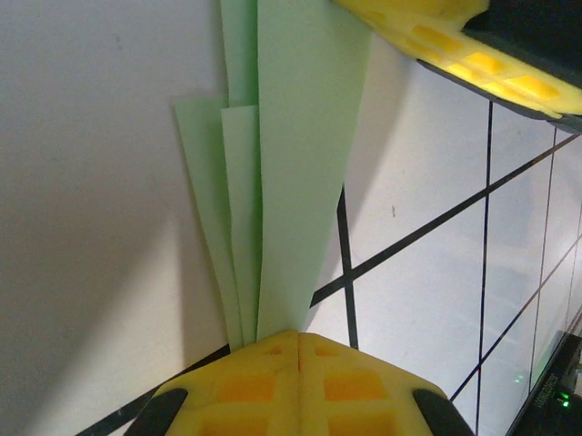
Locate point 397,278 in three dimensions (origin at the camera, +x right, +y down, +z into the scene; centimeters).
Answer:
(3.8, 2.1, 12.7)

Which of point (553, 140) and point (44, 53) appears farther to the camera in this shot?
point (553, 140)

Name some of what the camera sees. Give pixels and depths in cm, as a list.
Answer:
- green paper plane (291,163): 8.4 cm

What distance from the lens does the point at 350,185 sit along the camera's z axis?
0.334ft

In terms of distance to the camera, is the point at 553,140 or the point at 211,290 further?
the point at 553,140

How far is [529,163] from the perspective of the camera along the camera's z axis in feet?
0.657

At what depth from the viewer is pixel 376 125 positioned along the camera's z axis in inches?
4.14

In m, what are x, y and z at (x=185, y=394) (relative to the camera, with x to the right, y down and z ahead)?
(-0.018, 0.031, 0.063)

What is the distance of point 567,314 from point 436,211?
12.17 inches

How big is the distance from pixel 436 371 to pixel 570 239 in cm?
22.4

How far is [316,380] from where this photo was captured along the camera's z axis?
68 millimetres

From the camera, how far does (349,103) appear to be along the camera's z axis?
0.094 meters

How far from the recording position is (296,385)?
0.216 ft

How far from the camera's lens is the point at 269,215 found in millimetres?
83

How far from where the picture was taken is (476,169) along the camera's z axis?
0.509ft

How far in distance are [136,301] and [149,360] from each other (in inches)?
0.52

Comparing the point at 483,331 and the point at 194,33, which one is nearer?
the point at 194,33

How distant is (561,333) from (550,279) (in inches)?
4.16
